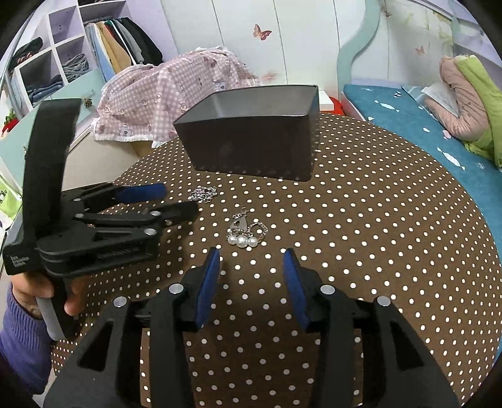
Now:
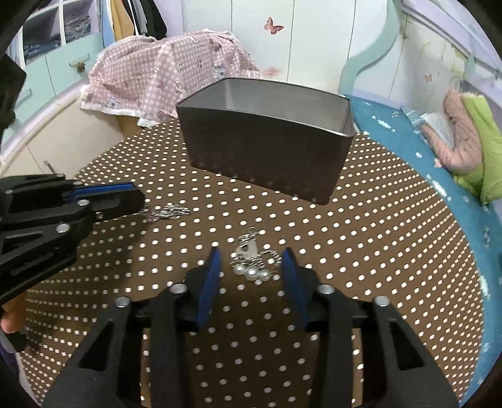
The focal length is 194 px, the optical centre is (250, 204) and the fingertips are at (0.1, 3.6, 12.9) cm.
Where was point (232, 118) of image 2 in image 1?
[222, 124]
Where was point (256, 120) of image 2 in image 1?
[242, 122]
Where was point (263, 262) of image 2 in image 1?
[251, 233]
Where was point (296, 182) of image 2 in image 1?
[279, 167]
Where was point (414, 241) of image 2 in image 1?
[411, 210]
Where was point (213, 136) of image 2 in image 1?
[207, 142]
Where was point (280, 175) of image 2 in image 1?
[266, 163]
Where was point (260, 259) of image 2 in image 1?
[249, 231]
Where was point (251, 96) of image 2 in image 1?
[238, 103]
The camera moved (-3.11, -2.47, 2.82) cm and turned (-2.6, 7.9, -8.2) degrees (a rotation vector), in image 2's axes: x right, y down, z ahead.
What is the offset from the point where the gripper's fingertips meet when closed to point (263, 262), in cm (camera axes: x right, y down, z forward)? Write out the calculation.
Same point in image 1: (251, 233)
Lens distortion: small
Without the rotation = (251, 233) rotated by (2.6, -7.9, 8.2) degrees = (221, 222)
Disparity in x = 221 - 263 = -42 px
Pixels from centre = 221 - 250 = -29 px
Depth = (focal length × move right - pixels from centre × move ahead) / disparity = (194 × (-3.11) - (-29) × 2.82) / (-42) = (-603.34 - (-81.78)) / (-42) = -521.56 / (-42) = 12.4 cm
Right of the camera = (x - centre x) × depth / focal length = (263 - 250) × 12.4 / 194 = 0.8 cm
Down from the camera = (y - centre y) × depth / focal length = (262 - 204) × 12.4 / 194 = 3.7 cm
From the fingertips = (right, down, depth) - fingertips = (0.8, 3.7, 12.4) - (0.1, 3.6, 12.9) = (0.7, 0.1, -0.5) cm
Between the fingers? yes
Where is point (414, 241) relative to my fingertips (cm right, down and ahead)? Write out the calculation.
Same point in image 1: (411, 210)
Lens distortion: too large to triangulate
Depth ≈ 12.9 cm
Right of the camera ≈ 15.2 cm
Down from the camera ≈ 3.4 cm
From the fingertips = (right, down, depth) - fingertips = (15.2, 3.4, 12.9) - (0.1, 3.6, 12.9) = (15.1, -0.2, 0.0) cm
Between the fingers? no
